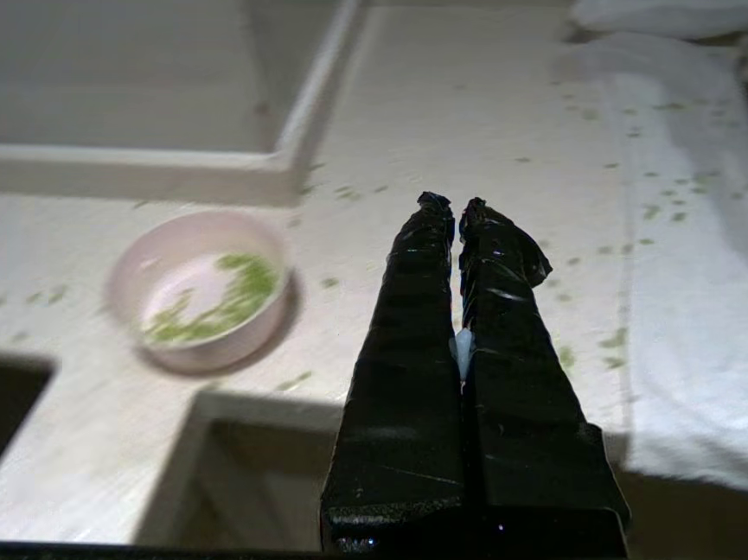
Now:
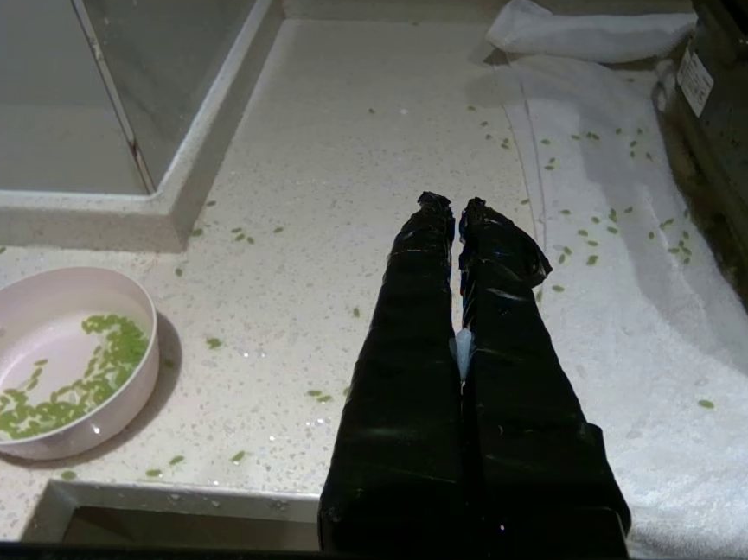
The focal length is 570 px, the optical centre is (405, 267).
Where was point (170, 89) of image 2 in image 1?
[288, 61]
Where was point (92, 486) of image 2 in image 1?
[231, 397]
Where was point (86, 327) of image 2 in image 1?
[222, 264]
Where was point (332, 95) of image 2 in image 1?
[422, 73]
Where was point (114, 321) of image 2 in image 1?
[245, 260]
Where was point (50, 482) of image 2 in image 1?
[198, 390]
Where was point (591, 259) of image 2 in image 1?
[679, 216]
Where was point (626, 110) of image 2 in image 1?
[709, 82]
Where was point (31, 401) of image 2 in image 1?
[180, 322]
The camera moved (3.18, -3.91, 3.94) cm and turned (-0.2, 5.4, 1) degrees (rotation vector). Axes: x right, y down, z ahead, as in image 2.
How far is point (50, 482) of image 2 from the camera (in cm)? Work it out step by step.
In image 1: (198, 390)
Lens distortion: too large to triangulate
Depth by eye ≈ 30.8 cm
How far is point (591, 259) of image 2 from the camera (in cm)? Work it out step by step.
In image 1: (679, 216)
Lens distortion: small
Without the rotation = (679, 216) rotated by (0.2, -5.4, -1) degrees = (615, 212)
Parallax in y = 212 - 259 = -47 px
Pixels from centre = 212 - 267 = -55 px
Depth = (focal length · move down - pixels from centre · move ahead) / parallax = (570 · (-3.91) - (-55) · 3.94) / (-47) = (-2228.7 - (-216.7)) / (-47) = -2012 / (-47) = 42.8 cm
